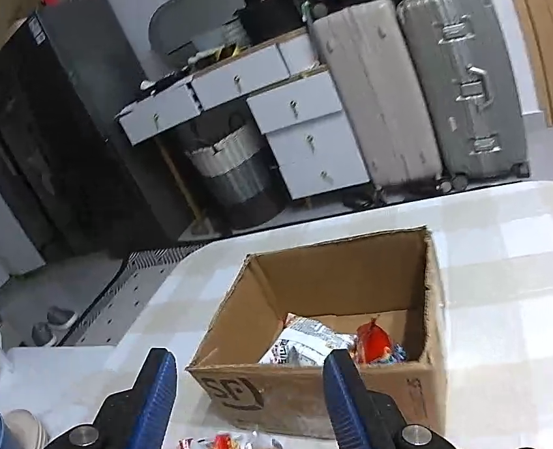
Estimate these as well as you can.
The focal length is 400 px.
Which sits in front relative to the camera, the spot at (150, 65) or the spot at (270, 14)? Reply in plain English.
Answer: It looks like the spot at (270, 14) is nearer.
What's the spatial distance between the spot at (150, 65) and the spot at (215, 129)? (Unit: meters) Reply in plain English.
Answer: Somewhere around 0.7 m.
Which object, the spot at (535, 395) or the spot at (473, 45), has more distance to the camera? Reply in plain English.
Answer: Probably the spot at (473, 45).
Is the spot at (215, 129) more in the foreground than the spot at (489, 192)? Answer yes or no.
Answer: No.
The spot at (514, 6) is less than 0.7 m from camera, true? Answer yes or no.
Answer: No.
